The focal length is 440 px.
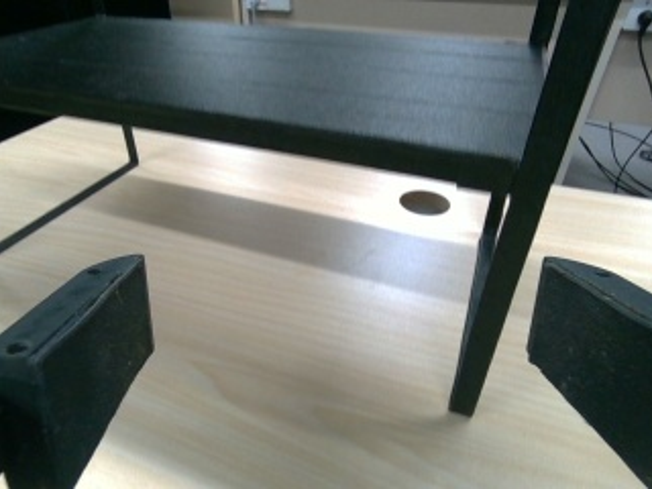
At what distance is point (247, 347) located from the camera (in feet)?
0.905

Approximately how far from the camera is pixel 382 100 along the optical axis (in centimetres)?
19.7

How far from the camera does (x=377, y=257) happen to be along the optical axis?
1.148ft

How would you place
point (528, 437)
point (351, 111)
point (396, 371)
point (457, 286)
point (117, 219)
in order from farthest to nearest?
point (117, 219), point (457, 286), point (396, 371), point (528, 437), point (351, 111)

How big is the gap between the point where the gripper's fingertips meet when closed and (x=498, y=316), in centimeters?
11.1

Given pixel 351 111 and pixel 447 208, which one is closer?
pixel 351 111

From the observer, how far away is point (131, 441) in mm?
225

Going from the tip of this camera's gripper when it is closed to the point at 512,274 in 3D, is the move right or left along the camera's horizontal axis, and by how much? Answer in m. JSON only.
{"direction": "right", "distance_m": 0.071}

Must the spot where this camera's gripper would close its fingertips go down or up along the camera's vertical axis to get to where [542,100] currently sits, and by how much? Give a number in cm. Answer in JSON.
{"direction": "up", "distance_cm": 5.0}

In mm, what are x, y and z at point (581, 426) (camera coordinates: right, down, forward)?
(134, 96, 241)

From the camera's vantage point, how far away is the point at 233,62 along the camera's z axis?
249mm

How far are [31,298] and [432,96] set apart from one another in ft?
0.975

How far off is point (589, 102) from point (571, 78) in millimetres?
1274

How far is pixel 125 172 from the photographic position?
1.485 feet

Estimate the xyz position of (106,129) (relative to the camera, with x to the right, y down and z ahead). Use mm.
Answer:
(-278, -146, 544)

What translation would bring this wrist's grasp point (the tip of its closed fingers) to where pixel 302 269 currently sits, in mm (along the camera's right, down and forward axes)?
(-20, 13, 223)

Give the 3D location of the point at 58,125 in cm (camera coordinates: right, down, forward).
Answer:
(-35.0, -15.6, 55.6)

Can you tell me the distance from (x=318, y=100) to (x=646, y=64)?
49.91 inches

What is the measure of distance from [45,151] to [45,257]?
8.42 inches

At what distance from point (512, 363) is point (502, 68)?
0.170 meters

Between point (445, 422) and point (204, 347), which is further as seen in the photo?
point (204, 347)

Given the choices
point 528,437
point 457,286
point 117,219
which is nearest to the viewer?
point 528,437

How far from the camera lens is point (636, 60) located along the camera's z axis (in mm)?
1123

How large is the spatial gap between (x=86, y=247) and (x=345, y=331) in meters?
0.225

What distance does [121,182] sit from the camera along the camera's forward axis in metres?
0.437

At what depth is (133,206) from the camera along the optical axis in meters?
0.403

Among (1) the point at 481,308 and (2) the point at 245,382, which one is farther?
(2) the point at 245,382
